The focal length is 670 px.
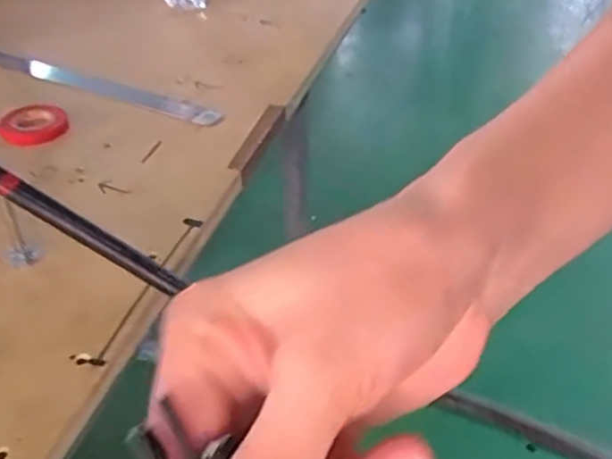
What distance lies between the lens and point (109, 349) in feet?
1.315

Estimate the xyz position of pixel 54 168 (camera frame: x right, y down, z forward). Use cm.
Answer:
(-21.1, -5.2, 57.2)

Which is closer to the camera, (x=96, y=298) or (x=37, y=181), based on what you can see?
(x=96, y=298)

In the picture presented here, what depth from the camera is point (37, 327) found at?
41.8 cm

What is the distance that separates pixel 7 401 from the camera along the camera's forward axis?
0.374 meters

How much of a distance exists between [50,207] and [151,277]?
0.239 feet

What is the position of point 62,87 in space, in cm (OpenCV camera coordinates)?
(-24.8, -14.5, 69.2)

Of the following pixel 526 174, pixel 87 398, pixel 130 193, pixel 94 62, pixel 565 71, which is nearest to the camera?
pixel 526 174

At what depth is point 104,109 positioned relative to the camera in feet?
2.118

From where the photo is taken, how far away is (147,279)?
42.5 cm

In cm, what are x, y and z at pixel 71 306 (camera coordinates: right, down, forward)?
(-14.8, 4.9, 42.8)

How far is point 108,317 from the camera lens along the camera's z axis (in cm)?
42.6

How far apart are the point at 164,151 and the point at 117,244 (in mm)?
200

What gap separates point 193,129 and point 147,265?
241 mm

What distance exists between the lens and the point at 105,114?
0.637m

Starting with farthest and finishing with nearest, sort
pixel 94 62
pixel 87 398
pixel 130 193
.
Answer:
pixel 94 62, pixel 130 193, pixel 87 398

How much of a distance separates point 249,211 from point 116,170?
270mm

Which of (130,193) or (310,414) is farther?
(130,193)

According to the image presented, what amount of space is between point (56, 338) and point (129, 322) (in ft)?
0.141

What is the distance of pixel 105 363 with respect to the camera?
39.5 centimetres

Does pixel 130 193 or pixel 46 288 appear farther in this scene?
pixel 130 193

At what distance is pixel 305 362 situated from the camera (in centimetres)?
16.6

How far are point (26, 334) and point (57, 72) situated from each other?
0.400 metres
